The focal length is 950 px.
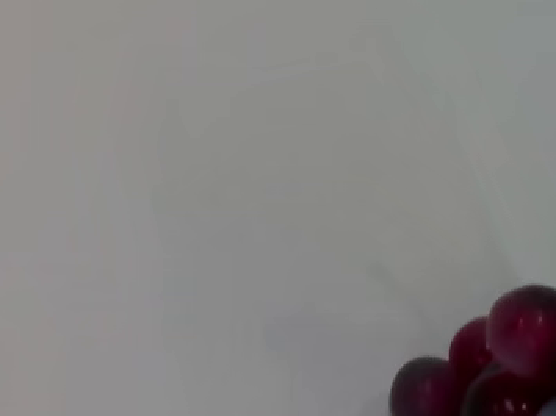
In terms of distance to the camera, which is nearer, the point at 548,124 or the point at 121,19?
the point at 548,124

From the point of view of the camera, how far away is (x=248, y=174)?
27.9cm

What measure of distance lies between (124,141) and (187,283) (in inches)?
2.21

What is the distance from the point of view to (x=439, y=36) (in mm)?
302

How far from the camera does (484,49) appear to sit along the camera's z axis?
29.7 centimetres

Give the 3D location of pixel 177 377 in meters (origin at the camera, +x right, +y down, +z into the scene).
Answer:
(-0.025, 0.043, 0.243)

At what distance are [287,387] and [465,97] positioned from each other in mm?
107

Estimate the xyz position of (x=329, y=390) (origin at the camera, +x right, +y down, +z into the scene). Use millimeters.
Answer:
(13, 45, 236)

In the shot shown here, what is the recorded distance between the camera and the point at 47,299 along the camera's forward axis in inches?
10.33

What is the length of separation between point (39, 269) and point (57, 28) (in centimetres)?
9.5

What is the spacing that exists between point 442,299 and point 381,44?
0.095 metres

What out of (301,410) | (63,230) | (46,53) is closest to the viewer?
(301,410)

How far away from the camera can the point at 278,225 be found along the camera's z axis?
0.267m

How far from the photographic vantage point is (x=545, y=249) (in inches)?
9.92

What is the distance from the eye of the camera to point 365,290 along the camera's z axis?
25.2cm

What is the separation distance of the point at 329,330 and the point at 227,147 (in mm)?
70

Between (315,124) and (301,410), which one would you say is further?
(315,124)

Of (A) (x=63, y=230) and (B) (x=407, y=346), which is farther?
(A) (x=63, y=230)

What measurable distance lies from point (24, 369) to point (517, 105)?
0.157 metres

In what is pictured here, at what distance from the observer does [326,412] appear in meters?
0.233

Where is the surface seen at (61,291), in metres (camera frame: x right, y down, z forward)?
(-0.058, 0.023, 0.263)

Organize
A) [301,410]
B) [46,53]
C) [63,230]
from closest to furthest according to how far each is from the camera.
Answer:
[301,410], [63,230], [46,53]

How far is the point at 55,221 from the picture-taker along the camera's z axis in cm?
27.8
